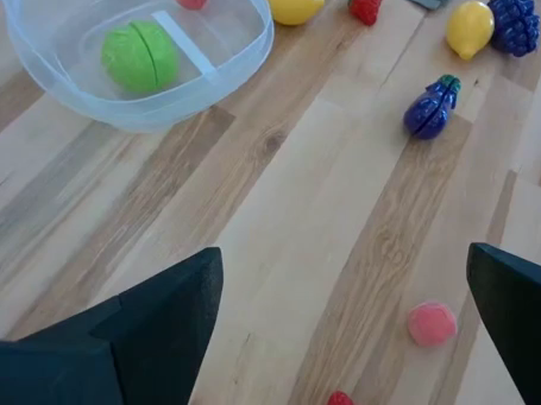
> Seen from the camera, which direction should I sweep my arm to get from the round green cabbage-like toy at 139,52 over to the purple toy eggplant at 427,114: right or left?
right
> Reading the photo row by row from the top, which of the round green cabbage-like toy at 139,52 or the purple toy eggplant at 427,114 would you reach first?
the round green cabbage-like toy
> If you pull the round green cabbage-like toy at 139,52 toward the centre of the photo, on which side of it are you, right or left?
right
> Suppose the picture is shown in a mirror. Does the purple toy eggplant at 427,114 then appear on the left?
yes
